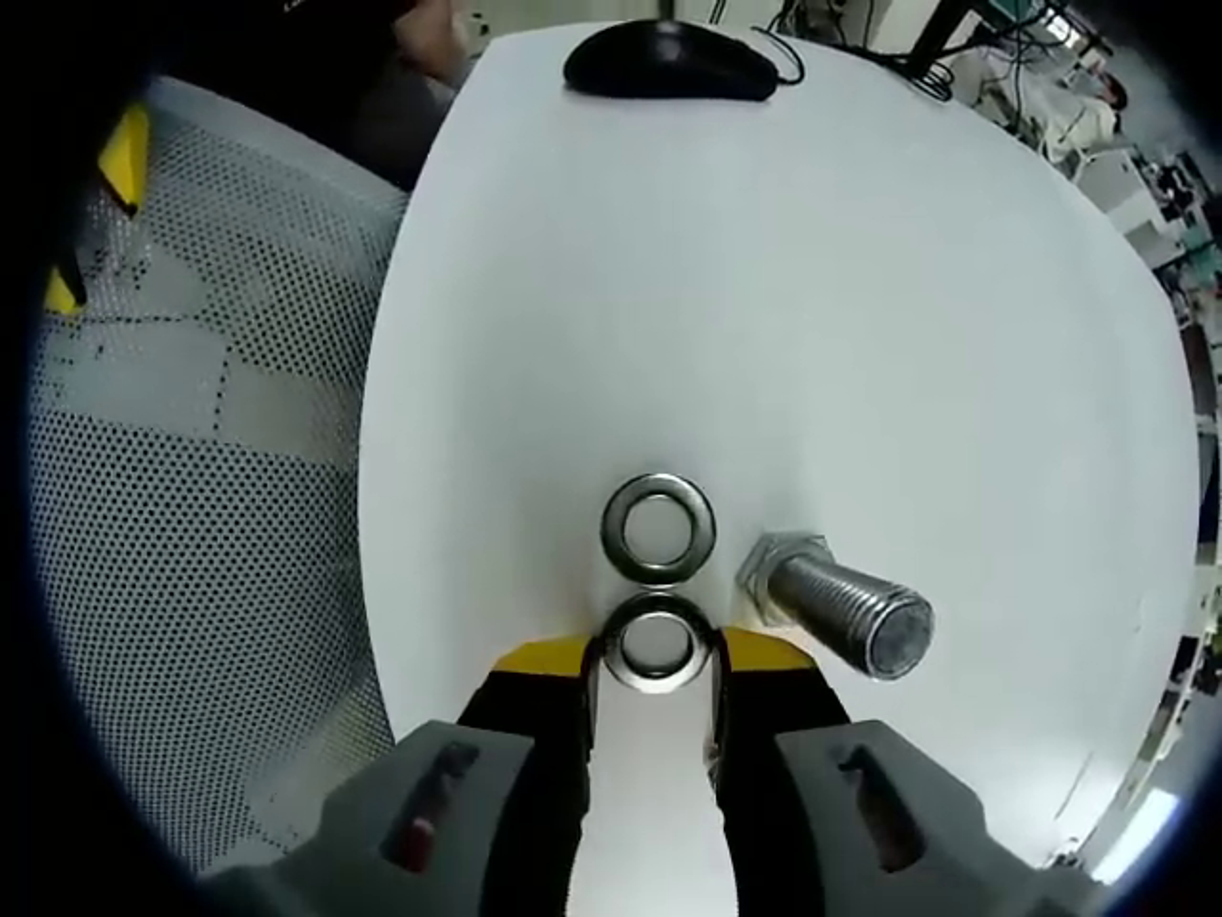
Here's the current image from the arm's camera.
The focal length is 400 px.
1. Estimate depth: the small washer at column 642, row 488. Roughly is fine.
approximately 5 in
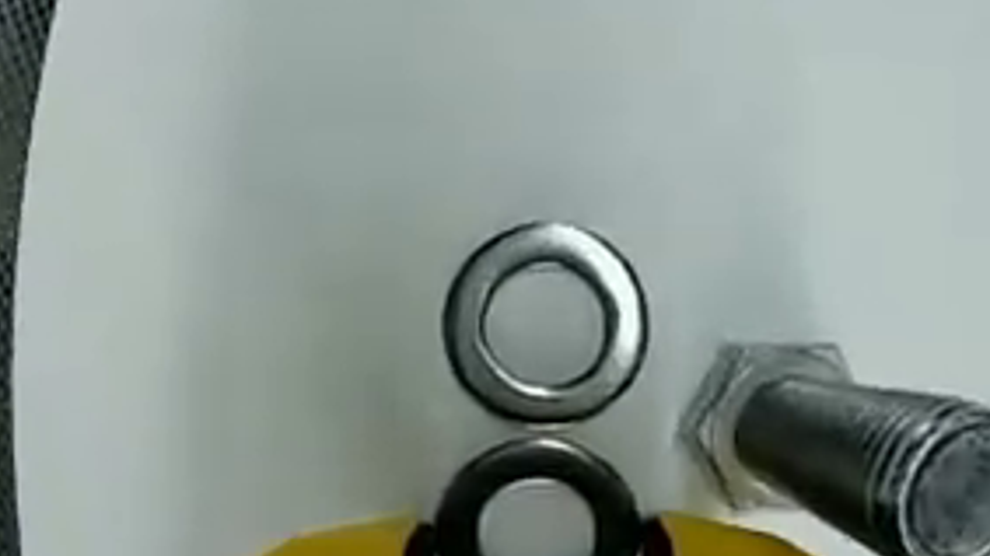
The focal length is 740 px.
2. Estimate depth: the small steel washer at column 578, row 253. Roughly is fine.
approximately 5 in
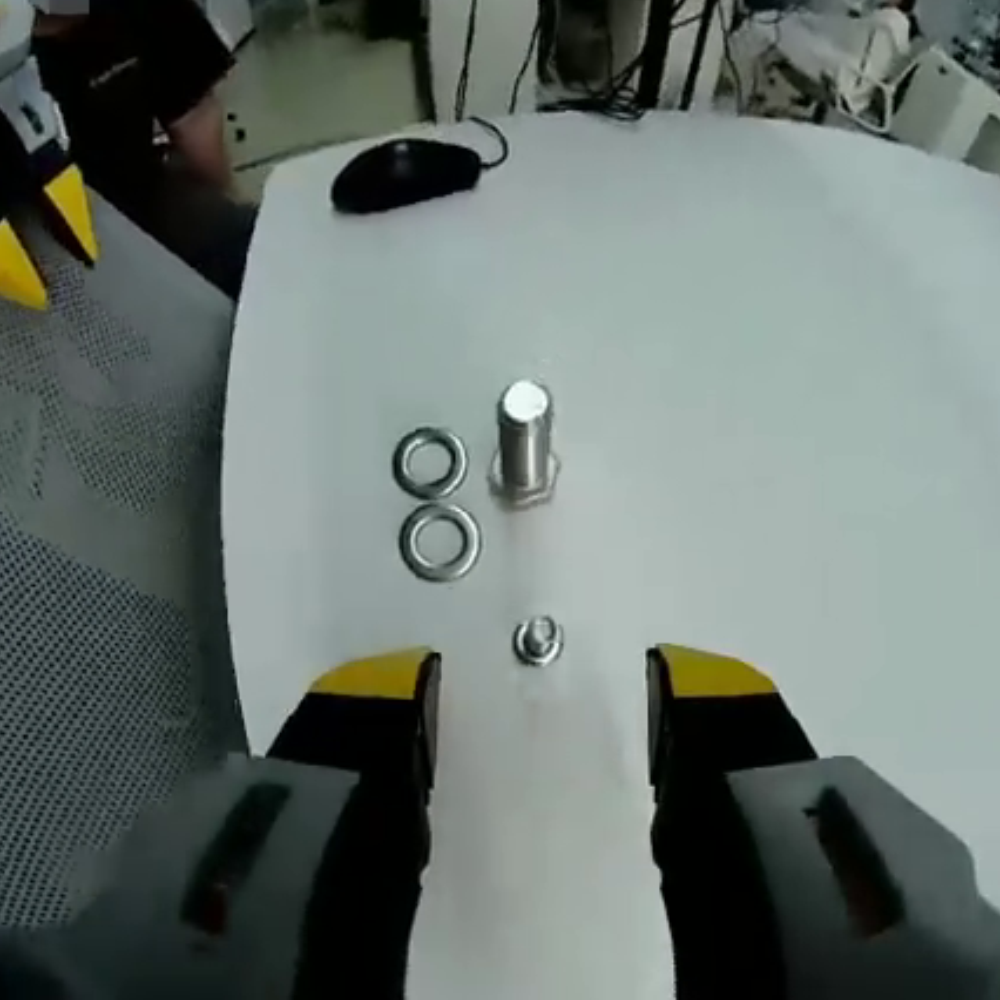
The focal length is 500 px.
3. Estimate depth: the cylinder at column 524, row 414. Roughly is fine.
approximately 7 in
